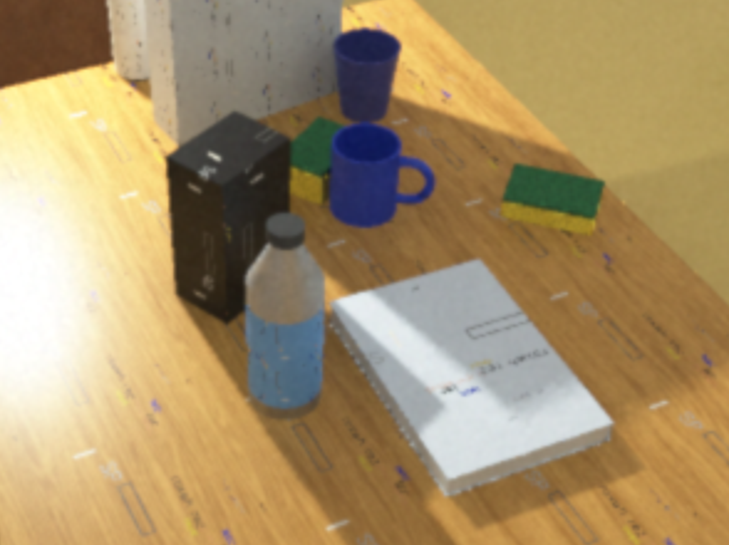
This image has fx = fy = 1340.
Would you say the mug at x=370, y=184 lies more than 0.72 metres from where the camera is?
(A) No
(B) Yes
B
So which is further, the bottle at x=286, y=323 or the surface at x=177, y=38?
(A) the surface at x=177, y=38
(B) the bottle at x=286, y=323
A
What's the z-distance of the can at x=127, y=16 from the camera?
(A) 2.34 metres
(B) 1.47 metres
(C) 0.92 metres
B
Which is at less depth: the surface at x=65, y=33 or the surface at x=353, y=139?
(A) the surface at x=65, y=33
(B) the surface at x=353, y=139
B
I want the one farther from the camera, the surface at x=554, y=196 or the surface at x=192, y=191.
(A) the surface at x=192, y=191
(B) the surface at x=554, y=196
B
How far does the camera sit from the surface at x=405, y=8?
(A) 0.84 metres
(B) 1.67 metres
B
In this picture, how far from the camera is the surface at x=293, y=60?
(A) 2.20 metres
(B) 0.97 metres
(C) 1.46 metres
(D) 0.64 metres
C
